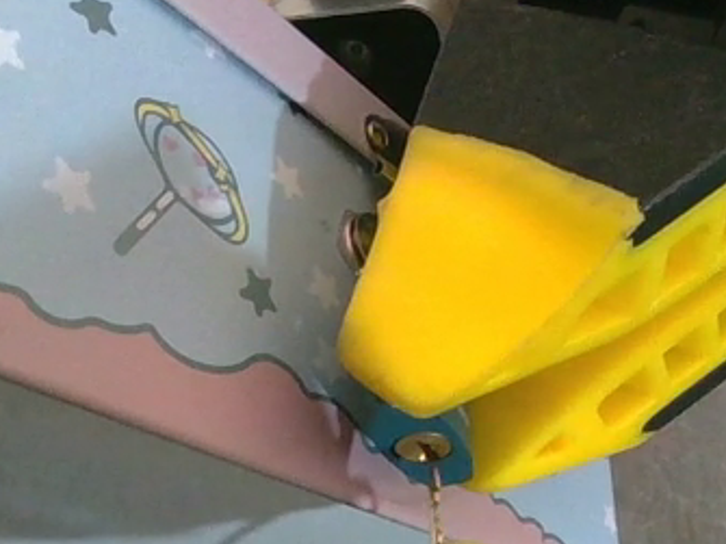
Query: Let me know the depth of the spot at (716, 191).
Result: About 10.4 cm
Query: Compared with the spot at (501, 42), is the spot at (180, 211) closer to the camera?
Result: Yes
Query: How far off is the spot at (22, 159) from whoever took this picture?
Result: About 8.7 cm
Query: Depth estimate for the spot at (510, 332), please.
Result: About 9.9 cm
